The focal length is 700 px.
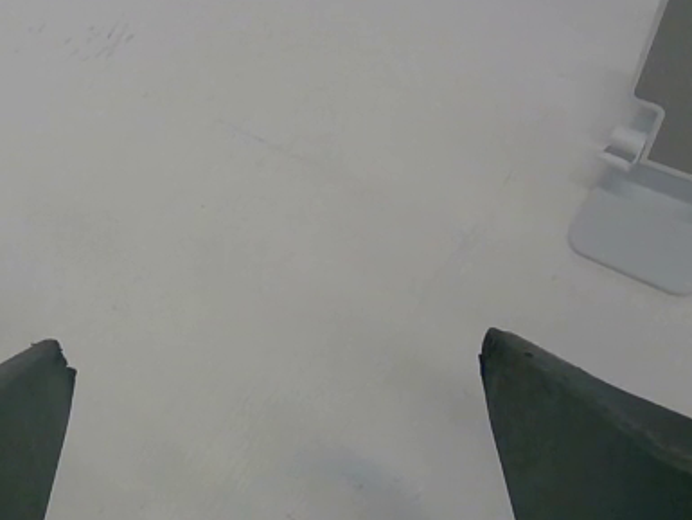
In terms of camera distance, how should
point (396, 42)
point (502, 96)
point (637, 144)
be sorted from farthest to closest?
point (396, 42) > point (502, 96) > point (637, 144)

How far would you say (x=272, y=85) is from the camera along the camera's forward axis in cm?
46.8

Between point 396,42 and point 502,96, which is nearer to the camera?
point 502,96

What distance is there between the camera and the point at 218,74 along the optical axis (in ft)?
1.585

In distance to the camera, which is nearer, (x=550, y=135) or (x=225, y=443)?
(x=225, y=443)

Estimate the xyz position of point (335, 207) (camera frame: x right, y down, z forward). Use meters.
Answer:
(-0.007, -0.031, 0.417)

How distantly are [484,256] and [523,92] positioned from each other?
0.356 feet

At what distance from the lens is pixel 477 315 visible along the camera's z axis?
37.1 cm

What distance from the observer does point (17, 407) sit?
115 mm

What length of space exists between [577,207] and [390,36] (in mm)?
170

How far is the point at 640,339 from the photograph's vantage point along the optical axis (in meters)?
0.349

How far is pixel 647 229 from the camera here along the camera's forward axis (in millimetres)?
367

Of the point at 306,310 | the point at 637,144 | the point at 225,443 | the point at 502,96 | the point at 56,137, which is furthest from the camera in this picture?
the point at 56,137

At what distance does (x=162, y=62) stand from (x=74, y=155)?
9.3 cm

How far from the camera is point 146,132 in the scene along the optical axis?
0.476 m

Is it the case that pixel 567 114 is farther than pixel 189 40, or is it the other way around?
pixel 189 40

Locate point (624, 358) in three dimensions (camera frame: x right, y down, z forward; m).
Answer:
(0.132, 0.047, 0.347)

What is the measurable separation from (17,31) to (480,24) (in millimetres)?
372

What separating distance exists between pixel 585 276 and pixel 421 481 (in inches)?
5.22

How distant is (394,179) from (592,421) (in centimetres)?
32.4

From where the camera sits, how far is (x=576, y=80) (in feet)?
1.377

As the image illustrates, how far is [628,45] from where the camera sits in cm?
42.2

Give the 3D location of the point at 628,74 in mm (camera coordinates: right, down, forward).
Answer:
(160, -105, 414)
